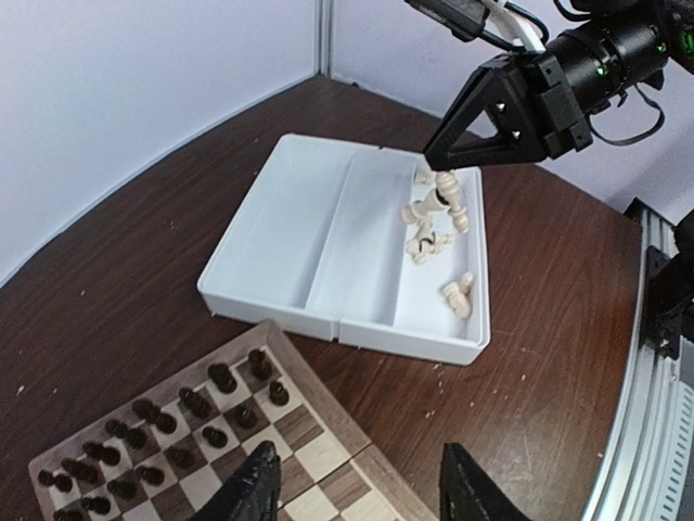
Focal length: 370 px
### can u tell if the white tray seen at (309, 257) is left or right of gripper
I'd say left.

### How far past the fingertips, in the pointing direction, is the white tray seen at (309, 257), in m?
Still 0.305 meters.

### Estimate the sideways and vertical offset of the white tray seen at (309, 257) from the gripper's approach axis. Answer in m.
Move 0.057 meters left and 0.063 meters down.

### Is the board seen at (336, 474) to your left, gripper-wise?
yes

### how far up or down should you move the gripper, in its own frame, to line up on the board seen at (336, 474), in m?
Move 0.154 meters down.

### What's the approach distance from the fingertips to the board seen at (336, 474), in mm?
98 millimeters forward.

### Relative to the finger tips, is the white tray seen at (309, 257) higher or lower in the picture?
The white tray seen at (309, 257) is higher in the picture.

